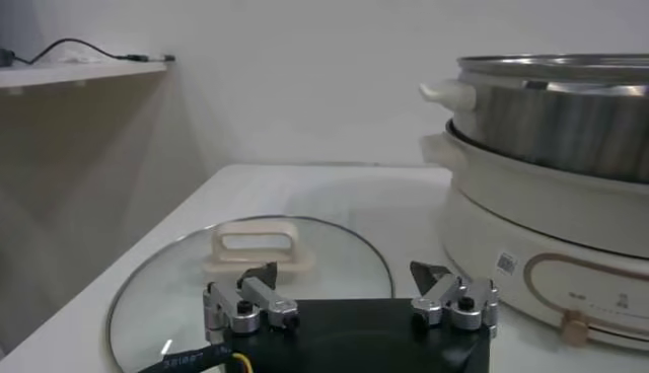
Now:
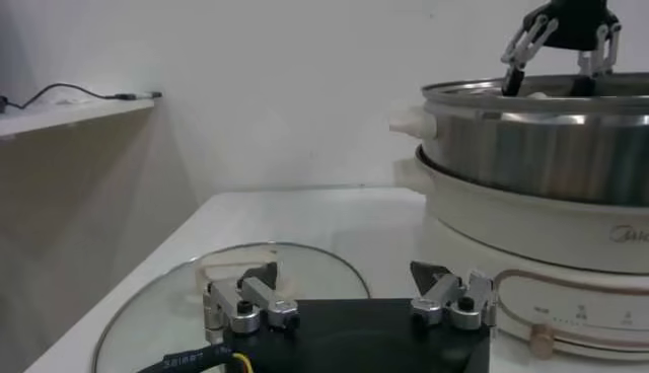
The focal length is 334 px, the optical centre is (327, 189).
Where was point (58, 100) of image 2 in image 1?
[67, 58]
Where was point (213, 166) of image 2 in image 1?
[225, 136]
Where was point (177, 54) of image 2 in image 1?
[193, 15]
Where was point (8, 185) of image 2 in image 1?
[15, 146]
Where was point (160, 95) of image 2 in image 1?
[173, 59]
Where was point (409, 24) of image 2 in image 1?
out of view
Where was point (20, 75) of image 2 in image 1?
[27, 30]
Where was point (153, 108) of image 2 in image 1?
[165, 72]
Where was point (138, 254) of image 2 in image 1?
[145, 223]
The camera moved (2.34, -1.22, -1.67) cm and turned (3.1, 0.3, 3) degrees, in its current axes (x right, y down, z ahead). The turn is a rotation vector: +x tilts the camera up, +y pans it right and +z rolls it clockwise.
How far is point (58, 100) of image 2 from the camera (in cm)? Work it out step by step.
In image 1: (67, 58)
Lens distortion: small
Without the rotation = (67, 58) rotated by (-3.1, -0.3, -3) degrees = (63, 91)
Shift in y = 91 - 100 = -9 px, too small to triangulate
Estimated depth ≈ 68.0 cm
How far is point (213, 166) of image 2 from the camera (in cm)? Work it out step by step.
In image 1: (225, 136)
Lens distortion: small
Without the rotation = (225, 136) rotated by (-3.1, -0.3, -3) degrees = (222, 160)
Shift in x = 222 - 213 = 9 px, too small to triangulate
Estimated depth ≈ 73.3 cm
